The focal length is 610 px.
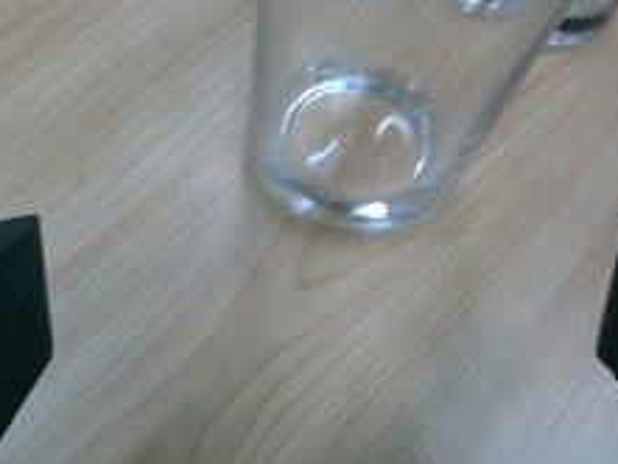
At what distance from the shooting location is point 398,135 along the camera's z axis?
0.560 feet

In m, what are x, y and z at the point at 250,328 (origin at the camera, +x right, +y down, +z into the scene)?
(-0.014, 0.022, 0.139)

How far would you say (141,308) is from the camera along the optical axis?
13.8 centimetres

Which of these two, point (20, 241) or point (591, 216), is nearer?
point (20, 241)

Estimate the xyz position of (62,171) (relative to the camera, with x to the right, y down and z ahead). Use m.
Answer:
(-0.064, -0.016, 0.154)

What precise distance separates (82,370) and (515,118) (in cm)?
14.0

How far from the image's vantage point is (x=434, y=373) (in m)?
0.140

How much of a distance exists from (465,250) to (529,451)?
0.163 feet

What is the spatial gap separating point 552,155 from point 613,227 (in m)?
0.027

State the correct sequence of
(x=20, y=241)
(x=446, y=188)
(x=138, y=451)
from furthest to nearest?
(x=446, y=188) > (x=138, y=451) > (x=20, y=241)

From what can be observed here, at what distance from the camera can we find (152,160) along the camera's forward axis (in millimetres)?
160

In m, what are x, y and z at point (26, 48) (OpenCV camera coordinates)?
(-0.084, -0.054, 0.174)

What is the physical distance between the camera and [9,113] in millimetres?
161

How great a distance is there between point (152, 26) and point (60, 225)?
7.5cm

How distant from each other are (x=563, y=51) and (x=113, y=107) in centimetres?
14.6

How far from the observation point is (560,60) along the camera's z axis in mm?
202

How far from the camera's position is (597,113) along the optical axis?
0.192m

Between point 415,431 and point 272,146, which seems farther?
point 272,146

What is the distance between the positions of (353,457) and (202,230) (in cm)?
6.4

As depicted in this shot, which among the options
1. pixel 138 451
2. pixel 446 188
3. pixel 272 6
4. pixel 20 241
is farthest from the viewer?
pixel 272 6

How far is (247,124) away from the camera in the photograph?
17.0 centimetres

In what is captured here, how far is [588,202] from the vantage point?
173 mm

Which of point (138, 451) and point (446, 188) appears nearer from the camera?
point (138, 451)
